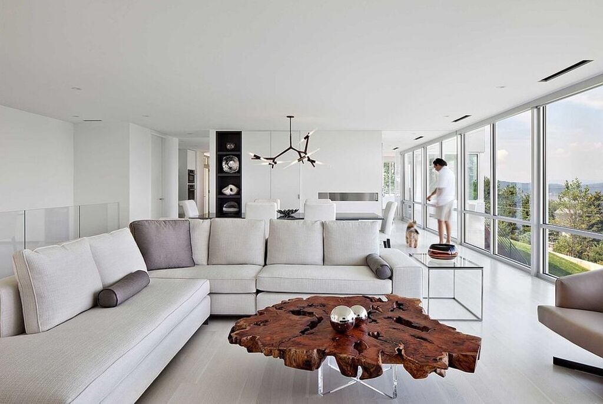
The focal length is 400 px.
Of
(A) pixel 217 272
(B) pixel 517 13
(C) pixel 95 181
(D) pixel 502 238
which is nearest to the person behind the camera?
(B) pixel 517 13

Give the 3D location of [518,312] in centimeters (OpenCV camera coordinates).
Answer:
(212, 108, 388)

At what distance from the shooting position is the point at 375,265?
3549mm

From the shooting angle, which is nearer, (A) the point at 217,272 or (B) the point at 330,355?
(B) the point at 330,355

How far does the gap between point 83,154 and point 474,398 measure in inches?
312

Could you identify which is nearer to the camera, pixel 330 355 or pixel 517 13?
pixel 330 355

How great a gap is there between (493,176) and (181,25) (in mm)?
5875

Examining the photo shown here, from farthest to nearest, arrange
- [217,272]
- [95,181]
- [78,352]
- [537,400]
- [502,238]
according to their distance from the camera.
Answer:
[95,181], [502,238], [217,272], [537,400], [78,352]

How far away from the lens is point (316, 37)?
317 cm

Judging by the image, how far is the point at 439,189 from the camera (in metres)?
7.48

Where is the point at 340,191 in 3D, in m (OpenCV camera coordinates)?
(0.85, -0.22, 8.77)

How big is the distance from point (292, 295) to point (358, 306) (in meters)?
1.38

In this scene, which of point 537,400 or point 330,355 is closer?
point 330,355

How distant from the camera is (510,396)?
2.31 metres

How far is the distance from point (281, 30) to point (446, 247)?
246cm

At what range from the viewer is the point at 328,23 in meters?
2.90

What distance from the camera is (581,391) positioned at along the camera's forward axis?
7.76ft

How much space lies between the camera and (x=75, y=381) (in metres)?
1.59

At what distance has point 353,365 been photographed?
6.05 ft

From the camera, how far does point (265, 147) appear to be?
341 inches

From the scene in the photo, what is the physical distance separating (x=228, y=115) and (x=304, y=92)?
2090 millimetres

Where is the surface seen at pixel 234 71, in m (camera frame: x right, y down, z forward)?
(-0.69, -1.35, 4.11)

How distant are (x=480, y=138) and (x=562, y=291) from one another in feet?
17.6
